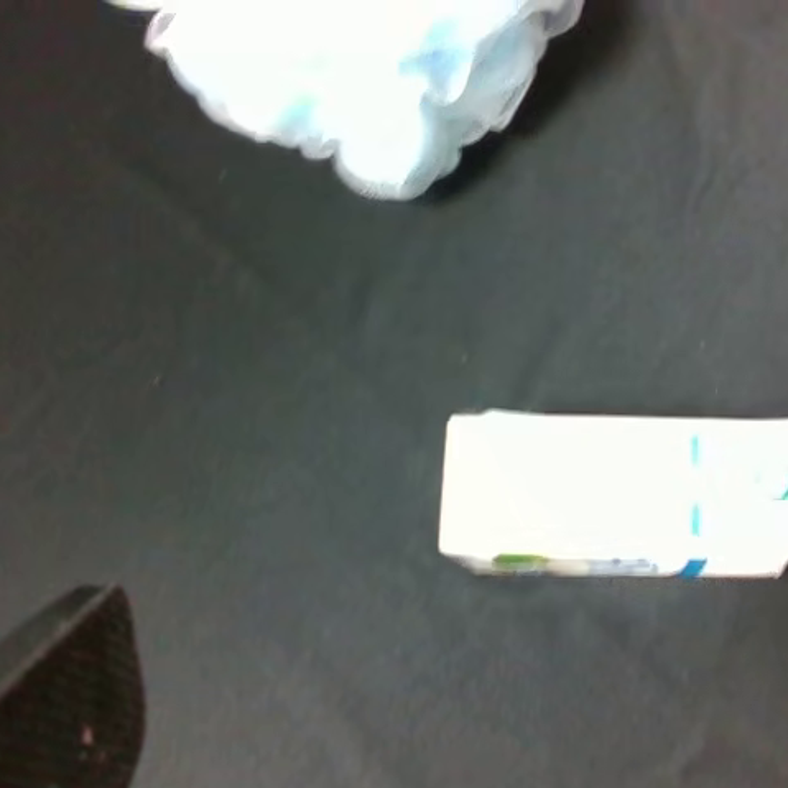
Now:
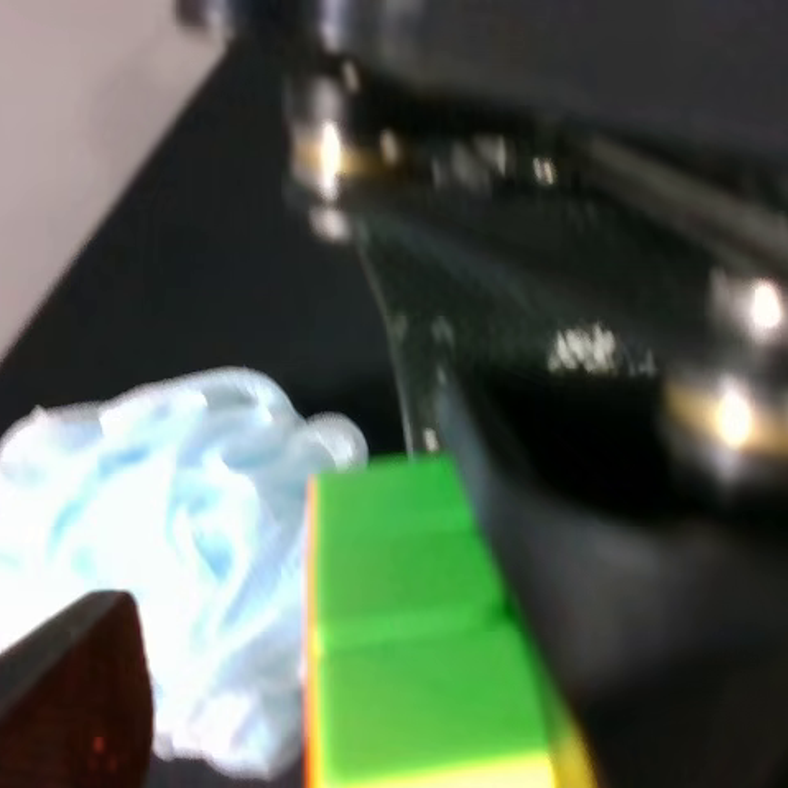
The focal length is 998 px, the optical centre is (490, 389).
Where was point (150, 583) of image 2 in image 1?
out of view
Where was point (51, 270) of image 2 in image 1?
out of view
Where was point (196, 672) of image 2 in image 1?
[380, 36]
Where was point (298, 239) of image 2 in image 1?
out of view
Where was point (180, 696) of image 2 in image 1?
[359, 60]
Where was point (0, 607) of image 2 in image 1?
out of view
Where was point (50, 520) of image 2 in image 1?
out of view
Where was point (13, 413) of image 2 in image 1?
out of view
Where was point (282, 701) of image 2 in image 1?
[433, 114]
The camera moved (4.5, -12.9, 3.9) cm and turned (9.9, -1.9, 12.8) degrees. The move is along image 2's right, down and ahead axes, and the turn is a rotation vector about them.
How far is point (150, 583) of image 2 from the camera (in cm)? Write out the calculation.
Match in image 1: out of view, so can't triangulate
Estimated depth ~ 29.3 cm
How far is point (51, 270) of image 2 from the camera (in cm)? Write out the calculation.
Match in image 1: out of view, so can't triangulate
Estimated depth ~ 45.6 cm
